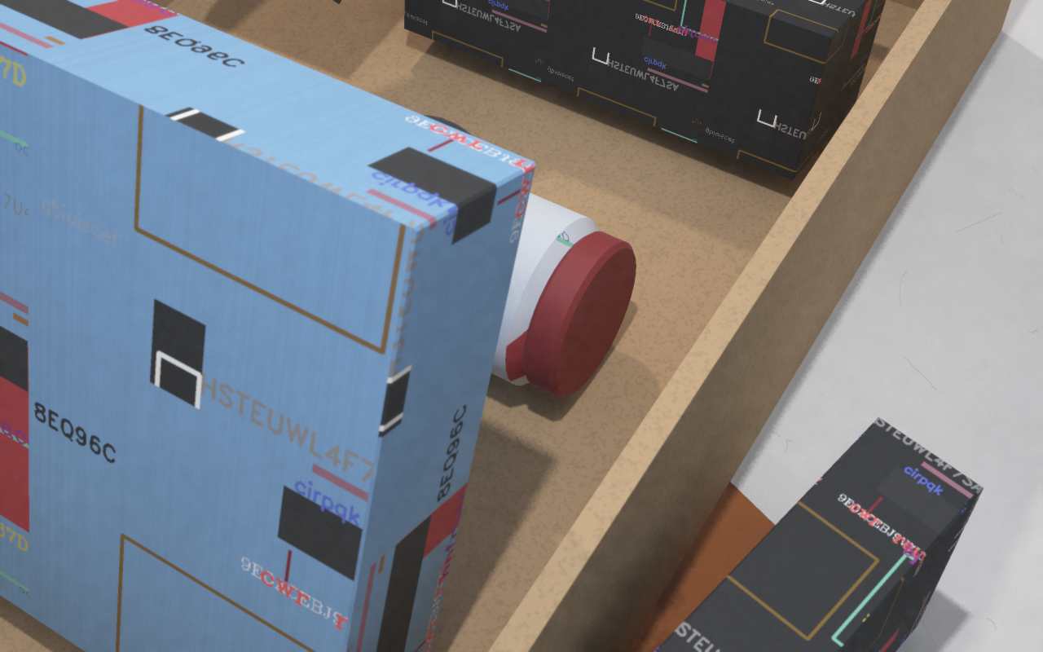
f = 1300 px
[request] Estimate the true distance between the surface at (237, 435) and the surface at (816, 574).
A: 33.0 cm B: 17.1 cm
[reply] B: 17.1 cm
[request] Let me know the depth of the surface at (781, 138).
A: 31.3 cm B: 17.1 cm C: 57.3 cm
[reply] C: 57.3 cm
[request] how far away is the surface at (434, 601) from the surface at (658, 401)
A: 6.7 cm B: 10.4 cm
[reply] B: 10.4 cm
